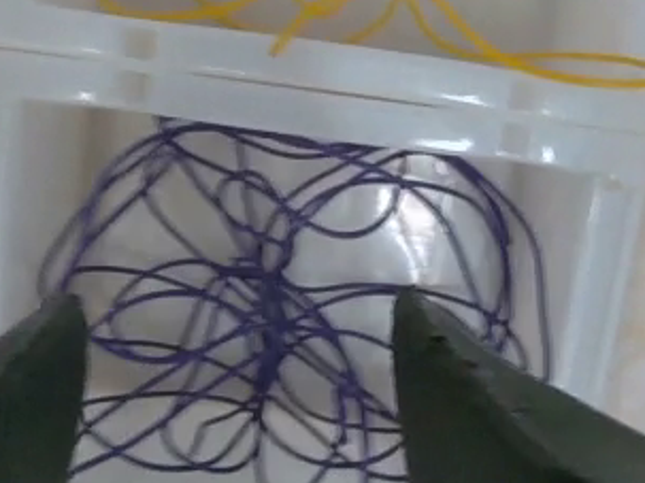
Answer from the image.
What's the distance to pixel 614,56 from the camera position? approx. 9.2 inches
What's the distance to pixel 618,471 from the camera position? approx. 3.1 inches
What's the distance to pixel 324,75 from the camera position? approx. 7.4 inches
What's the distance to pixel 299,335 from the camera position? approx. 10.9 inches
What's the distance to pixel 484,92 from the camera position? approx. 7.6 inches
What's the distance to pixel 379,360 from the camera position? approx. 11.2 inches
